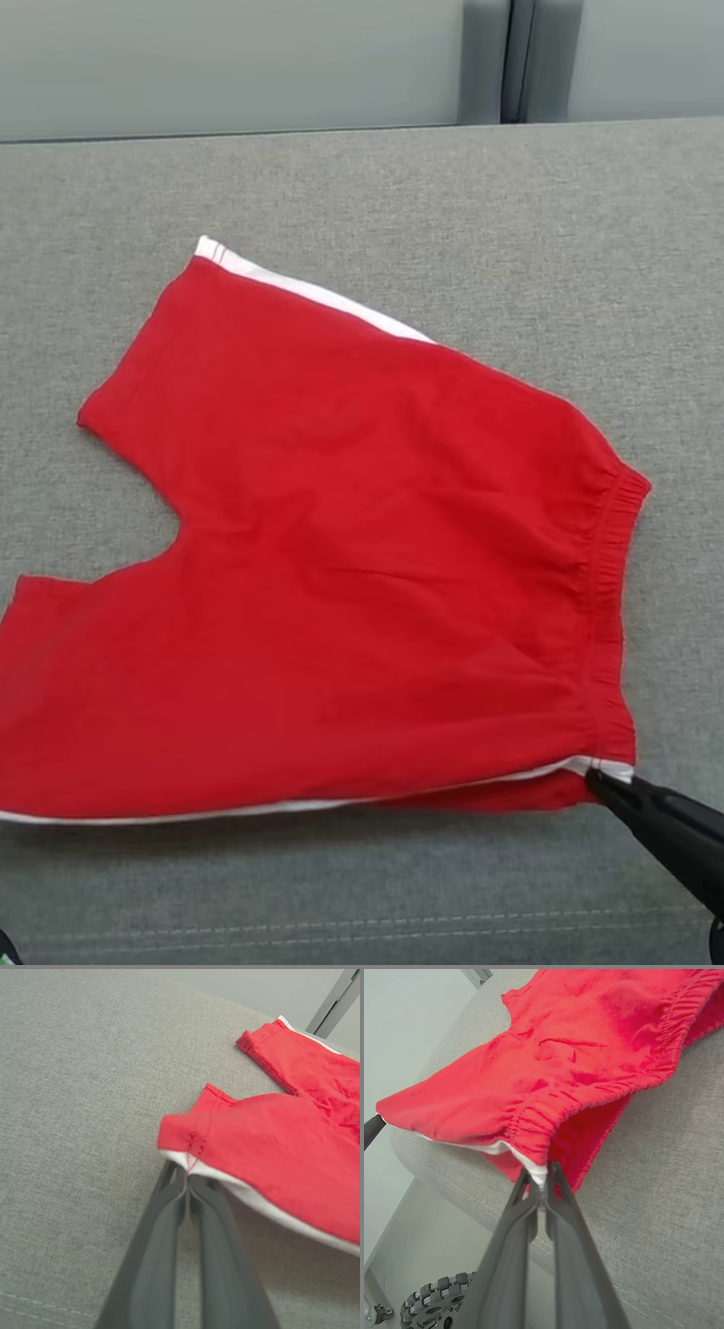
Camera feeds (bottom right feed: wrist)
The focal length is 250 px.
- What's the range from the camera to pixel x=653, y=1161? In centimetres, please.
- approx. 15.5 cm
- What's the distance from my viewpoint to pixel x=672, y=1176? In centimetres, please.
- approx. 14.7 cm
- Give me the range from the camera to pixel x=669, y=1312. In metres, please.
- approx. 0.134 m
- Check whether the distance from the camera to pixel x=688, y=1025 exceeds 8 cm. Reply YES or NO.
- YES
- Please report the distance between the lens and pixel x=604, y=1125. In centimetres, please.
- approx. 16.4 cm
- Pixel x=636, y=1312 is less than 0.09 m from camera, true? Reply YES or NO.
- NO
